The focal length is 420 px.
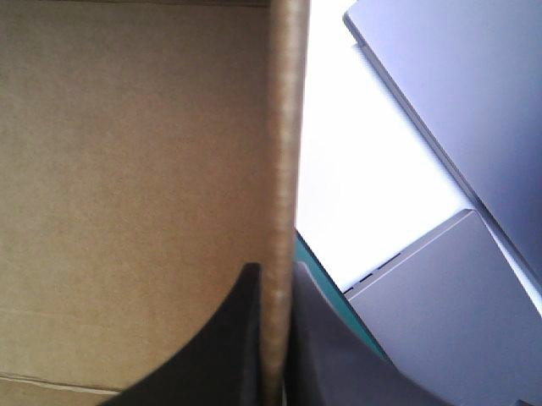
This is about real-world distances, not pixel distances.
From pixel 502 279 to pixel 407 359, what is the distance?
117 mm

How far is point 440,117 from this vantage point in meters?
0.378

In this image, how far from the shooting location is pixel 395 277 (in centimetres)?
38.7

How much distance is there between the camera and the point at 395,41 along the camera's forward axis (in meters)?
0.372

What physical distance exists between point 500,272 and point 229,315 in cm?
38.7

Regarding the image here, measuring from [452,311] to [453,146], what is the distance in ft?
0.503

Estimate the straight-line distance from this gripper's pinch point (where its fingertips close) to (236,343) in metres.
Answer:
0.046

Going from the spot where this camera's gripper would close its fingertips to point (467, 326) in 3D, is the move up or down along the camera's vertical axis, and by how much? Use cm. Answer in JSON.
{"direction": "down", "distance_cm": 10.2}

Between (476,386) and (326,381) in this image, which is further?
(476,386)

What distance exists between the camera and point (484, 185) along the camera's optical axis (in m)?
0.387

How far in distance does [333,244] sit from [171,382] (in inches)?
13.30

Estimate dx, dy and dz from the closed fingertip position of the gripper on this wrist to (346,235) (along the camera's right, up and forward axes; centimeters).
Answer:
(7.0, -1.7, 27.0)

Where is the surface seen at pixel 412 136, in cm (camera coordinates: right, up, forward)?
(13.2, 4.4, 39.1)

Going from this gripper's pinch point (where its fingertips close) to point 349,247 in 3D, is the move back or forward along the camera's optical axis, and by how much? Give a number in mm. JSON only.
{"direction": "forward", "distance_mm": 270}

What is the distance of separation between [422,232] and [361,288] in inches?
3.11

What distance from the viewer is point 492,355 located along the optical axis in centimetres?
39.9

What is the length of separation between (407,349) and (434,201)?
0.139 m

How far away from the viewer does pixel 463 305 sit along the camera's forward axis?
39.4 cm

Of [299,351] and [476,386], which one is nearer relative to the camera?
[299,351]

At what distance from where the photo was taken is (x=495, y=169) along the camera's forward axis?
1.263 ft

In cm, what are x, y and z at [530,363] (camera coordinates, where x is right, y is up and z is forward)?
(24.9, -17.3, 40.4)

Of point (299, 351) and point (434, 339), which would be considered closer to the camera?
point (299, 351)

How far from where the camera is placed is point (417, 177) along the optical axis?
39.4 centimetres

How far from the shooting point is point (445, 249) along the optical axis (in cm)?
39.1

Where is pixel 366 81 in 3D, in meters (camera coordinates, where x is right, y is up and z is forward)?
(0.088, 0.094, 0.385)
